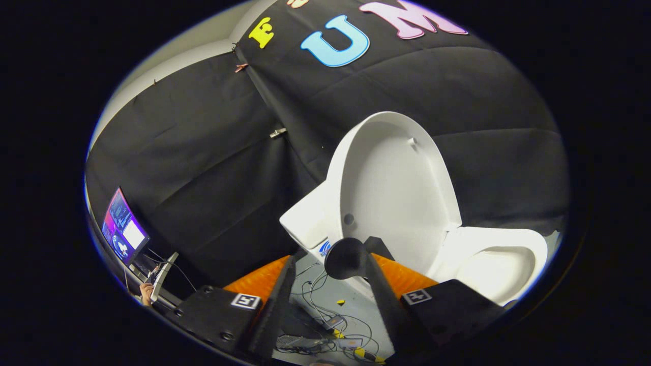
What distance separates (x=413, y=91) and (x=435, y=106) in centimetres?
10.4

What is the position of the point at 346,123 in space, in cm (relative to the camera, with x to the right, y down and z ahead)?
(8.5, -37.9, 77.4)

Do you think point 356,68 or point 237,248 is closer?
point 356,68

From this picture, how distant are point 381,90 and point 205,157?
0.987 metres

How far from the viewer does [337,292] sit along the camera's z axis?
78.1cm

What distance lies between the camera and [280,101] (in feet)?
3.065

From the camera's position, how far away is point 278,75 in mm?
805

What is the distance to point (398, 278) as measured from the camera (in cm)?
9.1

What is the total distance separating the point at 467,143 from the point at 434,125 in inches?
5.98

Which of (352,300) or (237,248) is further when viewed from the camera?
(237,248)

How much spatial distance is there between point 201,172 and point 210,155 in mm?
125

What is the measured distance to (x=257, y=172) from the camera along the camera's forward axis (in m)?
0.957

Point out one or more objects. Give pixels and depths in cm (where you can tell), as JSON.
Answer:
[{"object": "grey floor", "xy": [356, 305], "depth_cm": 64.5}, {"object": "lit monitor", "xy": [123, 229]}, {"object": "white tank", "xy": [305, 221], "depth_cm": 25.1}, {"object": "black cloth wall", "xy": [203, 168], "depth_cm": 75.4}, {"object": "toilet lid", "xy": [394, 187]}]

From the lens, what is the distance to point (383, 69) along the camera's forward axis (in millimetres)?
460

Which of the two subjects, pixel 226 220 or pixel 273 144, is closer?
pixel 226 220

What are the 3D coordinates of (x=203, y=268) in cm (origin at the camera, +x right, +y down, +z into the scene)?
(-78.9, 56.5, 70.2)

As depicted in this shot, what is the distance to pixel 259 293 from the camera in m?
0.074

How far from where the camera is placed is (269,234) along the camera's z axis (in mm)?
1008
